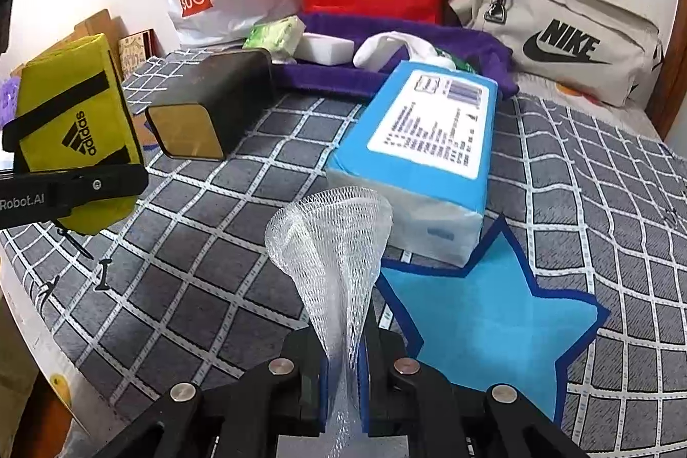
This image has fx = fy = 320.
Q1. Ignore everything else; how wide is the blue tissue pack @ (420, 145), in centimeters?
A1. My estimate is 8.6 cm.

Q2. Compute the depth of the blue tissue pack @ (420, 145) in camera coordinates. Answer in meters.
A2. Estimated at 0.173 m.

